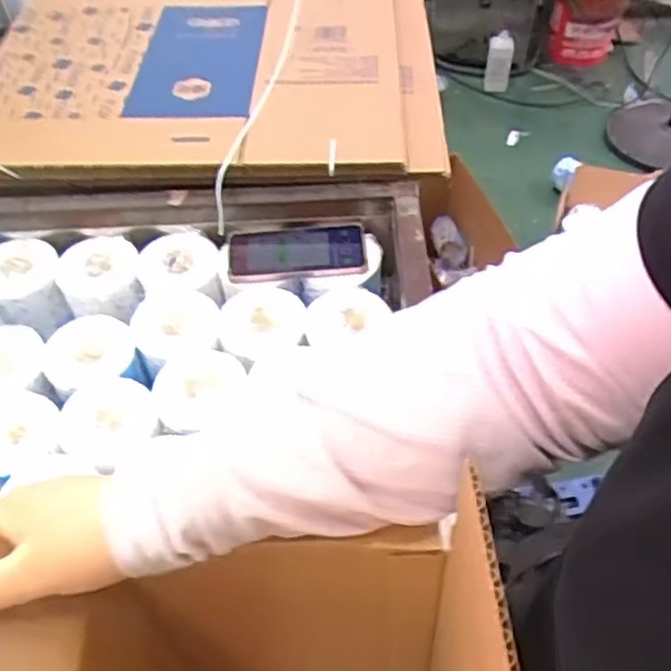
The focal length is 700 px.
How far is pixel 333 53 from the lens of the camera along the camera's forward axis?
1033mm

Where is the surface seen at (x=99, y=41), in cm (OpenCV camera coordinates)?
(-34.6, -43.1, 102.7)

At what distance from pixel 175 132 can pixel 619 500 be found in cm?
79.1

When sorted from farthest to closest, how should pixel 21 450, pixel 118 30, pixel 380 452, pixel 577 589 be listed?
pixel 118 30 → pixel 21 450 → pixel 380 452 → pixel 577 589

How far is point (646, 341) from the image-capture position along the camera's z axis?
0.893 feet

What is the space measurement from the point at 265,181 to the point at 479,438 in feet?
1.999

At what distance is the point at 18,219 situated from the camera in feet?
2.815

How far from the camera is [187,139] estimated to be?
0.881 meters

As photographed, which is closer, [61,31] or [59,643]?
[59,643]

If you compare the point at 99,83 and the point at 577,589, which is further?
the point at 99,83

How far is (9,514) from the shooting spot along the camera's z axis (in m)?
0.354

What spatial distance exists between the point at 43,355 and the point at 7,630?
470mm

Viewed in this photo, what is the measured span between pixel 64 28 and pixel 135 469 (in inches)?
28.43

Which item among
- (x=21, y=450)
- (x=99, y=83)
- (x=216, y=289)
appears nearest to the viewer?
(x=21, y=450)

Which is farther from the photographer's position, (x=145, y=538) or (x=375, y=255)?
(x=375, y=255)

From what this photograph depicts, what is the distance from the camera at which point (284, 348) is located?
77.4 centimetres

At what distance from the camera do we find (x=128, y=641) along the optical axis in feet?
1.957

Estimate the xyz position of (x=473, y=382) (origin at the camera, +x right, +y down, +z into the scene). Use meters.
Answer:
(0.066, 0.022, 0.334)

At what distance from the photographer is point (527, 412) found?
1.110 ft

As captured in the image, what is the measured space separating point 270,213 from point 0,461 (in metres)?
0.418

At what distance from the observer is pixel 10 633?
34.6cm

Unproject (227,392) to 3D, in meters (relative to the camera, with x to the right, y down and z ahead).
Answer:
(-0.112, 0.059, 0.728)

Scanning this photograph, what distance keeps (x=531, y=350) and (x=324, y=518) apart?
131mm
